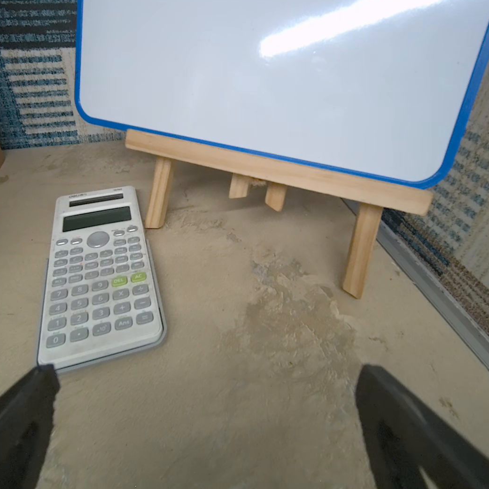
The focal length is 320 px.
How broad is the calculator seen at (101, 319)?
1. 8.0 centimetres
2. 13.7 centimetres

1.

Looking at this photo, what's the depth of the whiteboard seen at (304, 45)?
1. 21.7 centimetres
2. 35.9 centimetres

1.

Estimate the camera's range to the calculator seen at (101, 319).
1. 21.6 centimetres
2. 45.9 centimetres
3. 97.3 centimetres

1.

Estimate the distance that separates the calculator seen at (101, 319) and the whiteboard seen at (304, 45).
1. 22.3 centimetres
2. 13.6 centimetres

1.

